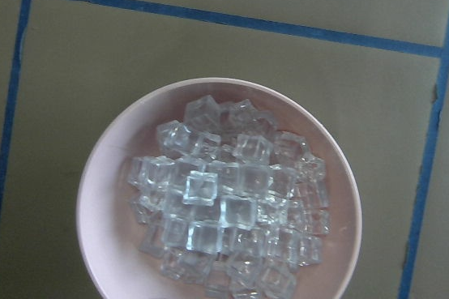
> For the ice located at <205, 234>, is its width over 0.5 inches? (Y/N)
Y.
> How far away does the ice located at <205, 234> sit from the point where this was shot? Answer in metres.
About 0.294 metres.
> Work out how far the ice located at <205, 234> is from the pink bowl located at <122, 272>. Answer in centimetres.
About 7.2 centimetres.
